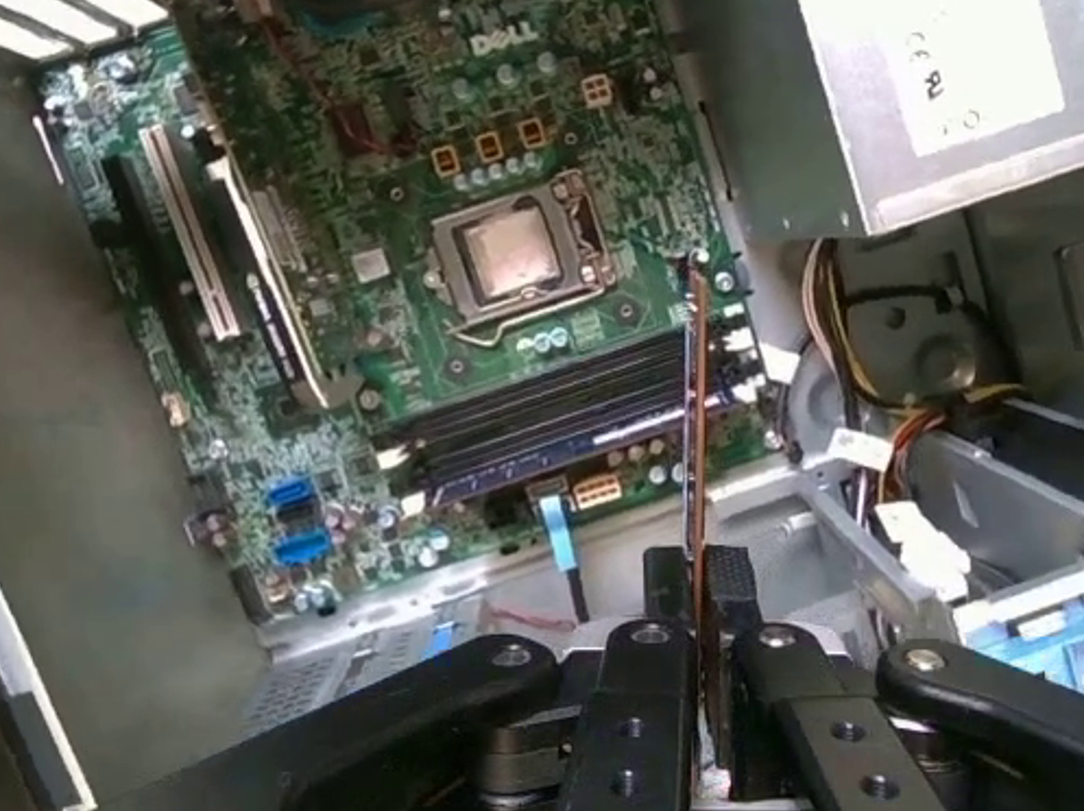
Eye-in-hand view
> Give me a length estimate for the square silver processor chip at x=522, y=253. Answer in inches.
2.8 inches
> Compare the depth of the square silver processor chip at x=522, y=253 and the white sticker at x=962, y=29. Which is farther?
the square silver processor chip
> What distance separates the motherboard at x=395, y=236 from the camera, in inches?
14.0 inches
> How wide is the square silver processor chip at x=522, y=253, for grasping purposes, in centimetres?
4.9 centimetres
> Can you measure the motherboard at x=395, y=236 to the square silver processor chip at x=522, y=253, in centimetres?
5.3 centimetres
